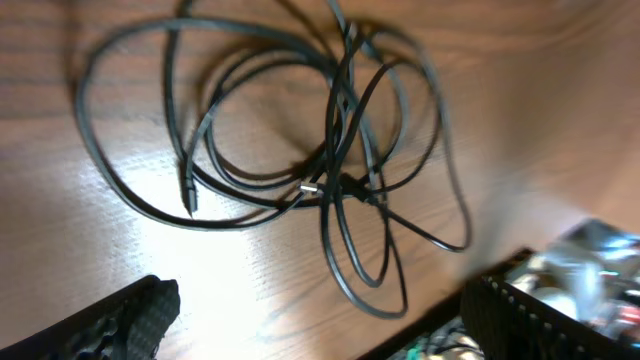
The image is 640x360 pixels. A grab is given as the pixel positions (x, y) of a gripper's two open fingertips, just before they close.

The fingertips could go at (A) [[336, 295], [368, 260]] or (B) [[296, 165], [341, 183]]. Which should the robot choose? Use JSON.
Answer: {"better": "B", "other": "off_balance"}

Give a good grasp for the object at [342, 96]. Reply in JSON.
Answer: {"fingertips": [[285, 250], [350, 212]]}

